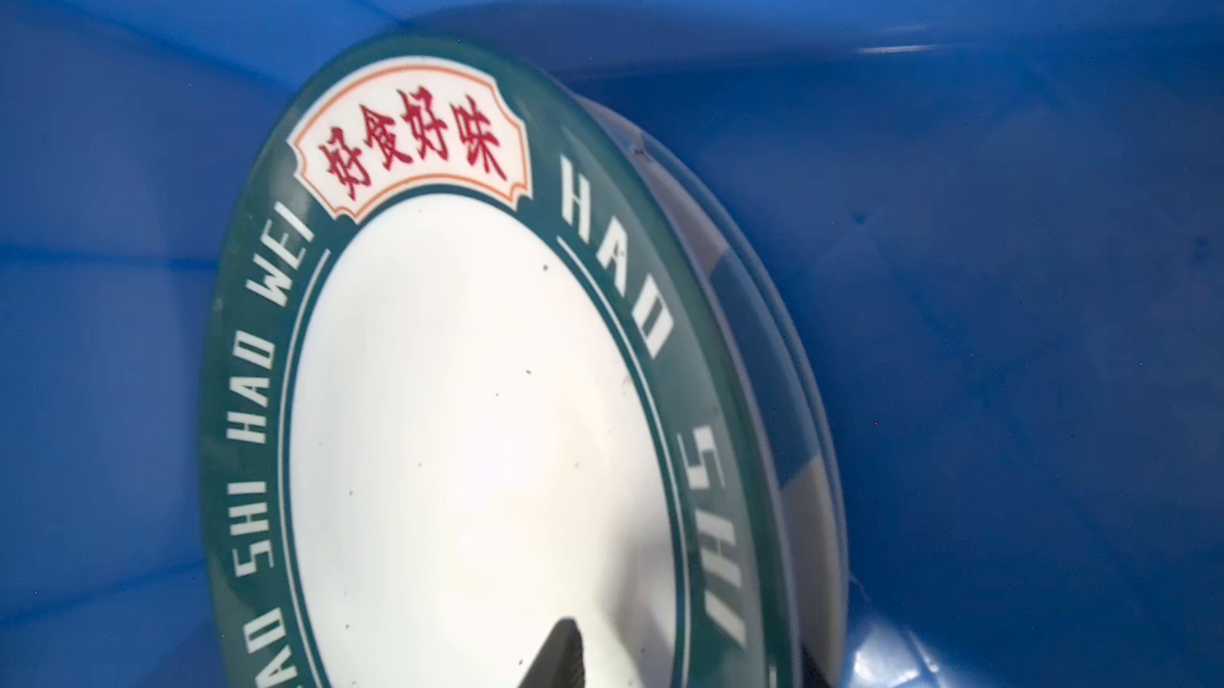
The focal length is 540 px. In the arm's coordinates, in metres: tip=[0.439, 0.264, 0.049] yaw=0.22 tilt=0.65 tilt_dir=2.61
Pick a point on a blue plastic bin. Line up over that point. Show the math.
Blue plastic bin: at (1094, 290)
Where the gripper would land: (667, 644)
Gap right in the picture ≈ 0.064 m
Gap up in the picture ≈ 0.058 m
Picture right, in the arm's axes = (cos(yaw), sin(yaw)) = (cos(0.22), sin(0.22)) = (0.976, 0.218)
Picture up, in the arm's axes = (-sin(yaw), cos(yaw)) = (-0.218, 0.976)
Move = gap right × picture right + gap up × picture up = 0.064 × (0.976, 0.218) + 0.058 × (-0.218, 0.976) = (0.050, 0.071) m
New position = tip + move = (0.439, 0.264) + (0.050, 0.071) = (0.489, 0.335) m
Length of the move = √(0.050² + 0.071²) = 0.087 m
Lined up before the move (within 0.02 m)? 0.087 ≥ 0.02, so no
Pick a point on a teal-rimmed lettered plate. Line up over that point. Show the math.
Teal-rimmed lettered plate: at (466, 415)
Where the gripper would land: (667, 644)
Gap right in the picture ≈ -0.061 m
Gap up in the picture ≈ 0.032 m
Picture right, in the arm's axes = (cos(yaw), sin(yaw)) = (cos(0.22), sin(0.22)) = (0.976, 0.218)
Picture up, in the arm's axes = (-sin(yaw), cos(yaw)) = (-0.218, 0.976)
Move = gap right × picture right + gap up × picture up = -0.061 × (0.976, 0.218) + 0.032 × (-0.218, 0.976) = (-0.067, 0.018) m
New position = tip + move = (0.439, 0.264) + (-0.067, 0.018) = (0.372, 0.282) m
Length of the move = √((-0.067)² + 0.018²) = 0.069 m
Lined up before the move (within 0.02 m)? 0.069 ≥ 0.02, so no
